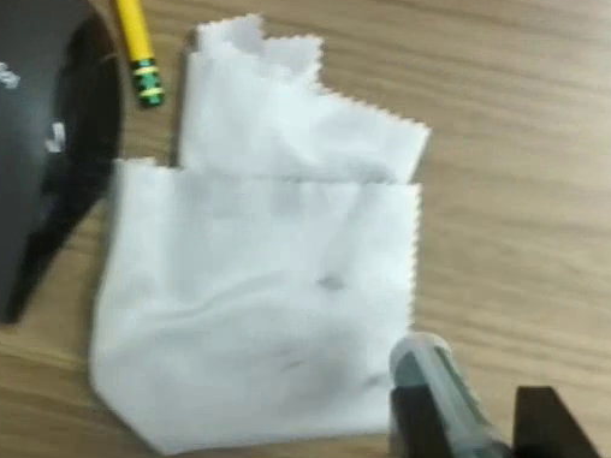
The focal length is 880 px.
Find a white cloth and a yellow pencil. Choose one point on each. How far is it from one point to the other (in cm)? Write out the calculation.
White cloth: at (256, 295), depth ≈ 29.1 cm
Yellow pencil: at (143, 84), depth ≈ 28.3 cm
Difference in the image plane ≈ 7.6 cm
Depth difference = 29.1 − 28.3 = 0.8 cm
Straight-line distance = √(difference in the image plane² + depth difference²) = √(7.6² + 0.8²) = 7.6 cm
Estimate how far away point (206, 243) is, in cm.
28.8
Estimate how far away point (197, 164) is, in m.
0.284
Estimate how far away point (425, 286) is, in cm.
29.4
